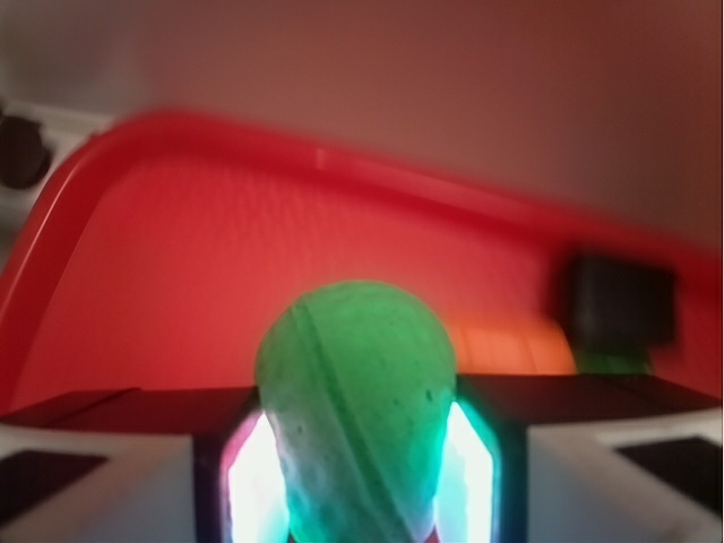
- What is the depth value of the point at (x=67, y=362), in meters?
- The camera is 0.17 m from the point at (x=67, y=362).
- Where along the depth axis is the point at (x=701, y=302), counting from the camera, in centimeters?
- Estimated at 17 cm.
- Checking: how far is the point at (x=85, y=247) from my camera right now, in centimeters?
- Roughly 18 cm from the viewpoint.
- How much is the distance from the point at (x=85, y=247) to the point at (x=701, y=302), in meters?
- It comes to 0.31 m.
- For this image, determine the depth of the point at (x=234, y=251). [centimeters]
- I'd estimate 18 cm.
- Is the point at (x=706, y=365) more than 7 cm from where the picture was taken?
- yes
